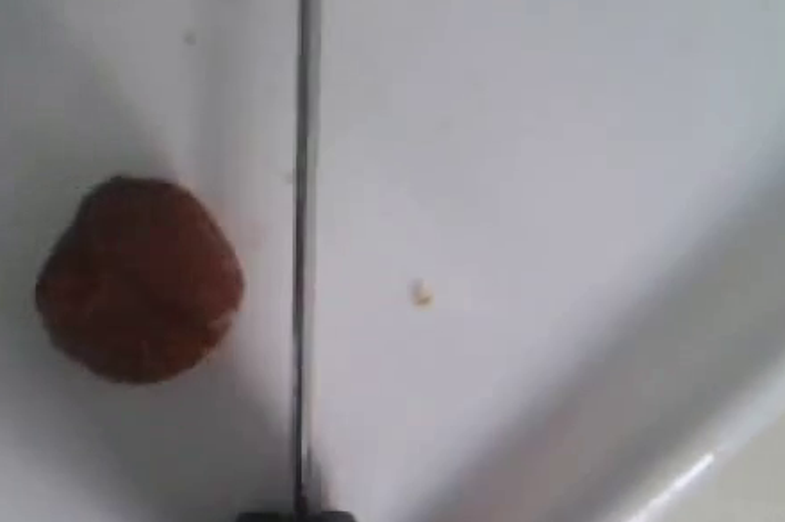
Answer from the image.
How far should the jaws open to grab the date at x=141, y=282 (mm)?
The date at x=141, y=282 is approximately 23 mm in width.

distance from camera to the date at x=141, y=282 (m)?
Relative to the camera, the date at x=141, y=282 sits at a depth of 0.102 m.

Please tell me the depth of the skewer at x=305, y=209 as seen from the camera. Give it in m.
Measured from the camera, the skewer at x=305, y=209 is 0.112 m away.

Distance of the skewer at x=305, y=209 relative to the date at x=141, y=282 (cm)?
A straight line from the date at x=141, y=282 to the skewer at x=305, y=209 would be 2.4 cm long.

